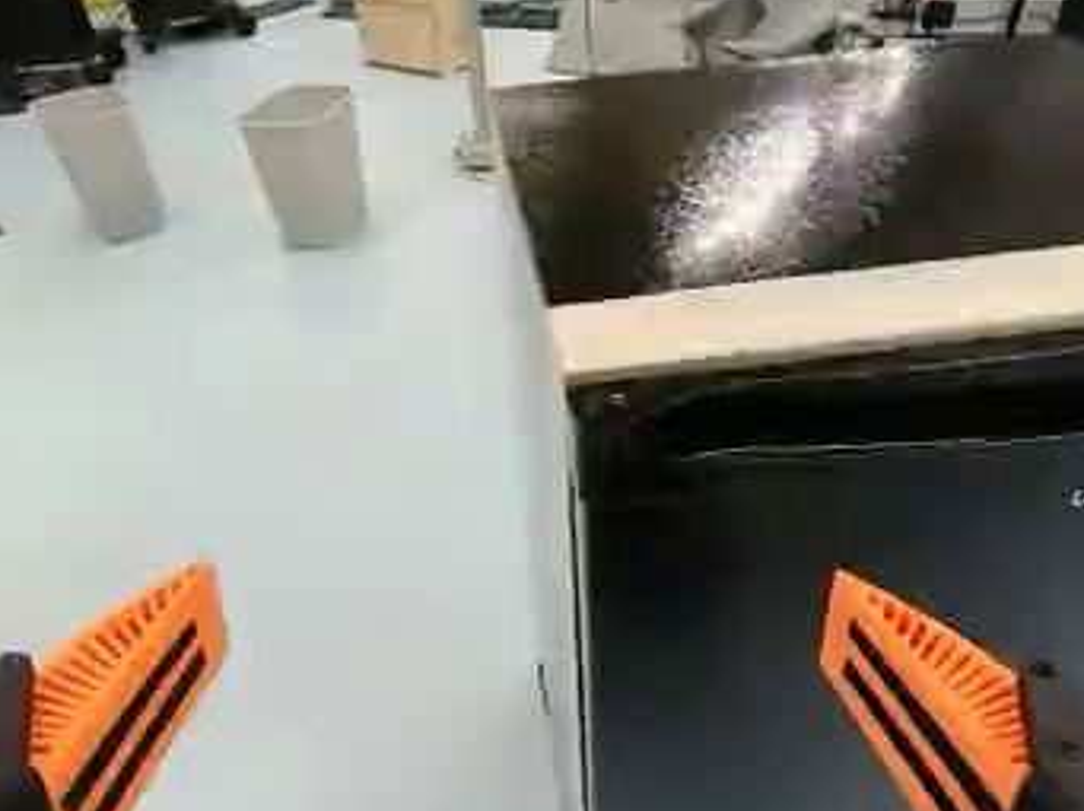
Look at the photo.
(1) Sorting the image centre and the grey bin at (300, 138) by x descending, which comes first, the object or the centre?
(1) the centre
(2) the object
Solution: (1) the centre
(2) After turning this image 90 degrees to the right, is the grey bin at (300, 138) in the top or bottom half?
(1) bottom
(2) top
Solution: (2) top
